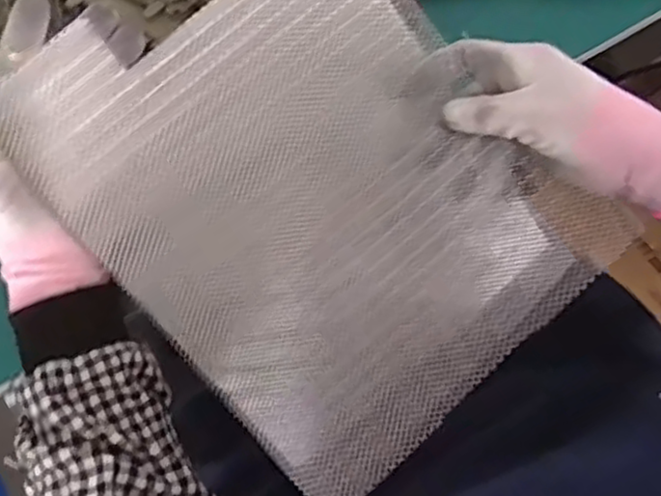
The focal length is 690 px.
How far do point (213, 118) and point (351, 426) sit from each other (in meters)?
0.208

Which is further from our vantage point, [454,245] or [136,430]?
[454,245]

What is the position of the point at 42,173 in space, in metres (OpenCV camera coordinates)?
(-0.170, -0.044, 0.392)

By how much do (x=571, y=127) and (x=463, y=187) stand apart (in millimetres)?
74

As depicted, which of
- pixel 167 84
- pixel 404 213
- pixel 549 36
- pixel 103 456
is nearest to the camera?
pixel 103 456

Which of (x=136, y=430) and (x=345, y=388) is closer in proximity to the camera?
(x=136, y=430)

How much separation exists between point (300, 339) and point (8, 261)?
0.183 metres

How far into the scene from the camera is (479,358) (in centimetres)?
46.6

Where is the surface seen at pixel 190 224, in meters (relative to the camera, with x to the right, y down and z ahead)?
(-0.088, -0.015, 0.426)

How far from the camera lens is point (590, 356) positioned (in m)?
0.481

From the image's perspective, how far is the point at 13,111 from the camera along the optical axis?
1.241 ft

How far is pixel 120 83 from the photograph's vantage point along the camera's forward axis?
39.9 cm

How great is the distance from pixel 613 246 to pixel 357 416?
0.615 ft

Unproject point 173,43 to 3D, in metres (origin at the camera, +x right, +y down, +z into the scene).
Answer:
(-0.096, -0.124, 0.405)

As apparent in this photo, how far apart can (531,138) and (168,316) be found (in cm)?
24.5

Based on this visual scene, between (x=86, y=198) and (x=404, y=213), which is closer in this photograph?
(x=86, y=198)

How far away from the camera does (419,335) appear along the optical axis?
0.461 m

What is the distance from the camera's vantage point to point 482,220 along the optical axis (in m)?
0.460

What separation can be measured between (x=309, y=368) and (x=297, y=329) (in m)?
0.025

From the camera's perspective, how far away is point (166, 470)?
15.32 inches

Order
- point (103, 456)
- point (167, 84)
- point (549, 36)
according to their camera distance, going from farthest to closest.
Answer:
point (549, 36), point (167, 84), point (103, 456)

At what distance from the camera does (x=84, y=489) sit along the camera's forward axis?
361mm

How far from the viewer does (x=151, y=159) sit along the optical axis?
1.360 feet
